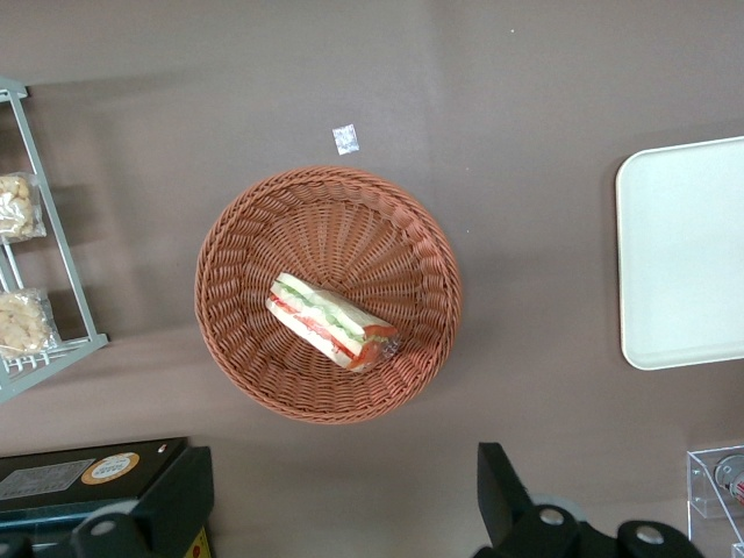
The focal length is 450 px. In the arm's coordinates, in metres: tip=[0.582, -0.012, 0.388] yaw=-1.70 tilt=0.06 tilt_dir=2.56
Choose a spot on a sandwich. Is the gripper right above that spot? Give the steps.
Sandwich: at (331, 322)
Spot straight below the gripper: (371, 261)
Error right in the picture ~ -0.038 m
Error up in the picture ~ -0.047 m
Picture right, in the arm's axes = (cos(yaw), sin(yaw)) = (cos(-1.70), sin(-1.70)) = (-0.129, -0.992)
Picture up, in the arm's axes = (-sin(yaw), cos(yaw)) = (0.992, -0.129)
Move = error right * picture right + error up * picture up = -0.038 * (-0.129, -0.992) + (-0.047) * (0.992, -0.129) = (-0.042, 0.044) m
New position = tip + move = (0.582, -0.012) + (-0.042, 0.044) = (0.540, 0.032) m
Length of the move = sqrt((-0.042)**2 + 0.044**2) = 0.061 m
Lined up (within 0.02 m)? 0.061 >= 0.02, so no
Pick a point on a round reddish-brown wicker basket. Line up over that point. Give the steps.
Round reddish-brown wicker basket: at (349, 221)
Spot straight below the gripper: (371, 261)
Error right in the picture ~ -0.025 m
Error up in the picture ~ 0.046 m
Picture right, in the arm's axes = (cos(yaw), sin(yaw)) = (cos(-1.70), sin(-1.70)) = (-0.129, -0.992)
Picture up, in the arm's axes = (-sin(yaw), cos(yaw)) = (0.992, -0.129)
Move = error right * picture right + error up * picture up = -0.025 * (-0.129, -0.992) + 0.046 * (0.992, -0.129) = (0.049, 0.019) m
New position = tip + move = (0.582, -0.012) + (0.049, 0.019) = (0.631, 0.007) m
Length of the move = sqrt(0.049**2 + 0.019**2) = 0.053 m
Lined up before the move (within 0.02 m)? 0.053 >= 0.02, so no
